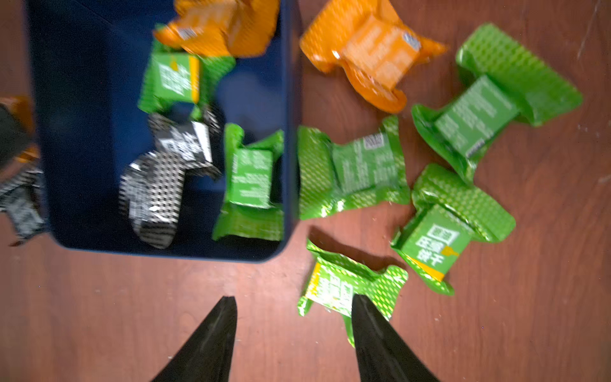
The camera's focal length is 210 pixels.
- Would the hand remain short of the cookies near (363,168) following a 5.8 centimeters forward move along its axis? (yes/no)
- Yes
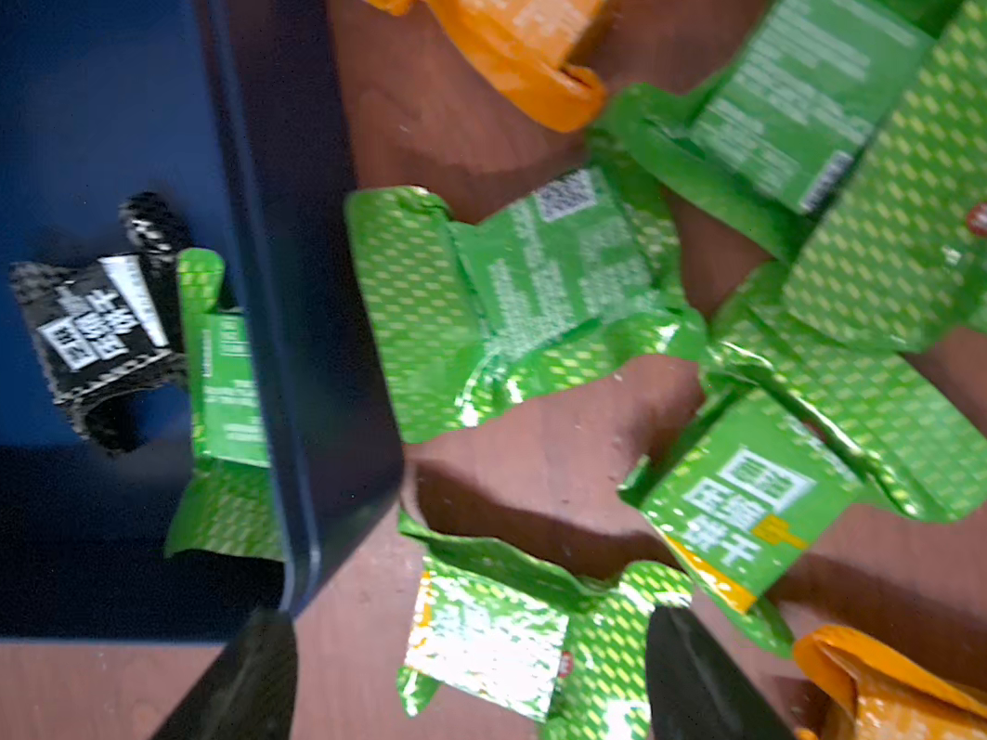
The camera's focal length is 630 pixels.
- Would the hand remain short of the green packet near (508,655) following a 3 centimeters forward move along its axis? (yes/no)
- Yes
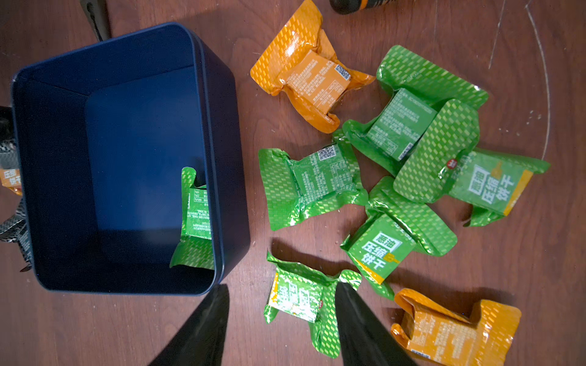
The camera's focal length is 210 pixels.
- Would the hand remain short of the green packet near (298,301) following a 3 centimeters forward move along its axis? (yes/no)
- Yes
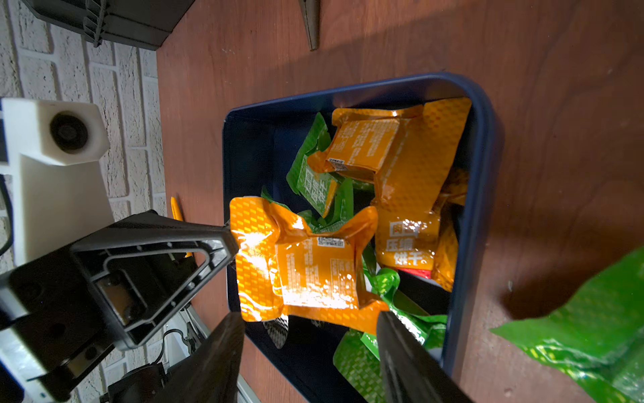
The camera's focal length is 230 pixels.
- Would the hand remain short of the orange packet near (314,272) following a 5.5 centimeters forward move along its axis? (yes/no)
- No
